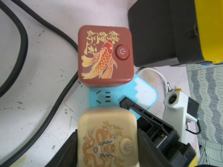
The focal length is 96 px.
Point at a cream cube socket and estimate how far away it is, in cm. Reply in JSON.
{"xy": [106, 130], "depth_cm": 8.7}
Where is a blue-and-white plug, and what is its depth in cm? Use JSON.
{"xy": [120, 91], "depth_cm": 15.4}
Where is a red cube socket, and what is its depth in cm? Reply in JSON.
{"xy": [104, 56], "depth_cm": 9.6}
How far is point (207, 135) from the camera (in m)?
0.49
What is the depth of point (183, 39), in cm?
14.2
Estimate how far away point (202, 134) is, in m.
0.51
